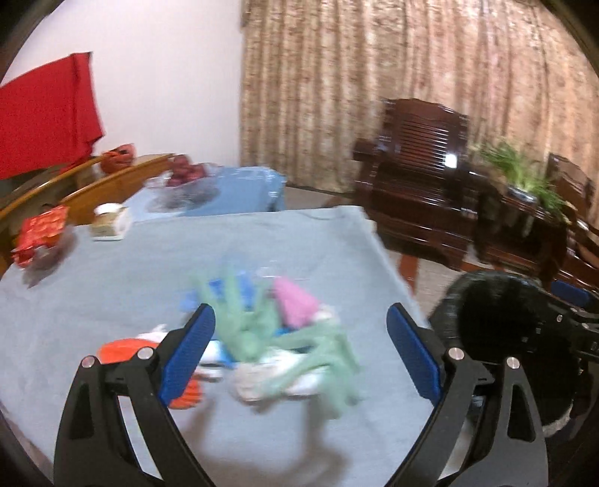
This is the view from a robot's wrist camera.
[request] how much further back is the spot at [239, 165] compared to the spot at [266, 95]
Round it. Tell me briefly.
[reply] The difference in camera distance, the spot at [239, 165] minus the spot at [266, 95], is 0.5 m.
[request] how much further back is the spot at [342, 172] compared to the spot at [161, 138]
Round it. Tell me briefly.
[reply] The difference in camera distance, the spot at [342, 172] minus the spot at [161, 138], is 0.7 m.
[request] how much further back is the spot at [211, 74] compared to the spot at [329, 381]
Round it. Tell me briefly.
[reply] The difference in camera distance, the spot at [211, 74] minus the spot at [329, 381], is 1.5 m.
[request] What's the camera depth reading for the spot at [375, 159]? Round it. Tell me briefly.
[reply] The distance between the lens and the spot at [375, 159] is 1.2 m.
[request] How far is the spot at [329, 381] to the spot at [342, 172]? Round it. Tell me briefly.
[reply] As the crow flies, the spot at [329, 381] to the spot at [342, 172] is 2.2 m.
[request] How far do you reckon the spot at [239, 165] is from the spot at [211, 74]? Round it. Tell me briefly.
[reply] Between the spot at [239, 165] and the spot at [211, 74], the distance is 1.2 m.
